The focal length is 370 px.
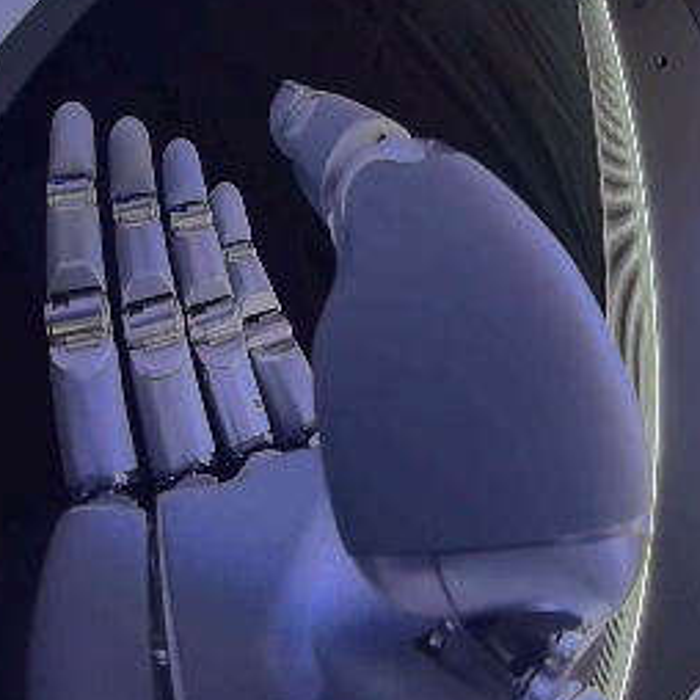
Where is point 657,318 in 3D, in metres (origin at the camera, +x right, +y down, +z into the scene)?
(1.394, -0.026, 1.369)

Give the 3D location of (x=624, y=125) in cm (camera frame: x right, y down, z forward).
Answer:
(166.3, -96.1, 167.0)

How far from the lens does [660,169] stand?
4.699 ft

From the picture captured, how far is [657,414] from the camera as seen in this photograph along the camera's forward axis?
1.29 meters

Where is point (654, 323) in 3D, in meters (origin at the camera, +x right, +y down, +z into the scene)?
(1.391, -0.008, 1.388)

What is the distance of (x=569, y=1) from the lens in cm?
195.0

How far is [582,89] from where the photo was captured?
1791 millimetres

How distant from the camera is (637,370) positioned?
1.39 metres

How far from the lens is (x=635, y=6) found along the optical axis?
1.60m

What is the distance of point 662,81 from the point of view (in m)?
1.42

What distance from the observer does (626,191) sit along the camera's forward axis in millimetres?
1618

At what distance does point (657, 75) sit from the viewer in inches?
57.36
